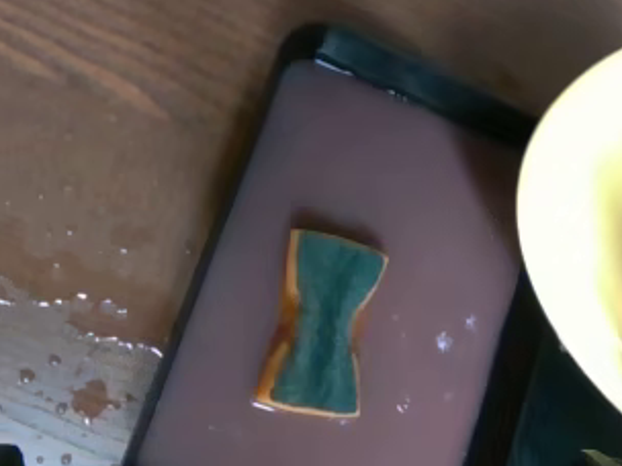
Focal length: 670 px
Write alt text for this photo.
A green sponge-like piece with orange-brown edges lies in a dark-rimmed tray on a wet wooden surface, beside a pale yellow round object.
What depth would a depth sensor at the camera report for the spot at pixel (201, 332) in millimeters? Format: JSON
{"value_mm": 353}
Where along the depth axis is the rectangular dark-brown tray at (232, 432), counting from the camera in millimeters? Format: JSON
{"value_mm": 350}
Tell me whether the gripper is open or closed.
I can't tell, because too little of the gripper is visible in the photo.
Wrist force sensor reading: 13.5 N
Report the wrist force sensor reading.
13.5 N
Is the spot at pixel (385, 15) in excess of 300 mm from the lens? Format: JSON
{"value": true}
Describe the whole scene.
A dark-rimmed rectangular tray with a purplish-brown interior sits on a wet, brown wooden surface. A green piece with orange-brown sides and a narrow waist, resembling a sponge, lies in the tray. Part of a pale yellow round object shows on the right, and water droplets are scattered on the left.
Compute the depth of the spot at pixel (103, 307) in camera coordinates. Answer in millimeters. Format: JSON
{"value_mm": 346}
